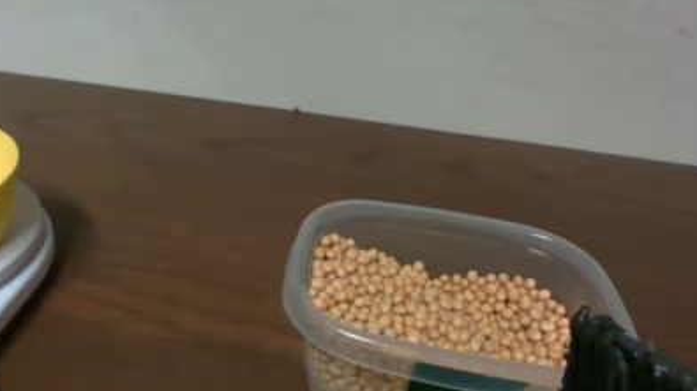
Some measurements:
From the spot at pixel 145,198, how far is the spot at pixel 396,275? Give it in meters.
Close to 0.223 meters.
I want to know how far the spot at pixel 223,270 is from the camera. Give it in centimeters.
37.9 centimeters.
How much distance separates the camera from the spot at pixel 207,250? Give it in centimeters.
The spot at pixel 207,250 sits about 39.5 centimeters away.
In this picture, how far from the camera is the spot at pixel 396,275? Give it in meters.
Around 0.325 meters.
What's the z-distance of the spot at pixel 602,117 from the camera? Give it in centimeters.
About 61.5 centimeters from the camera.
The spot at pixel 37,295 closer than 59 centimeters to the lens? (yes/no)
Yes.
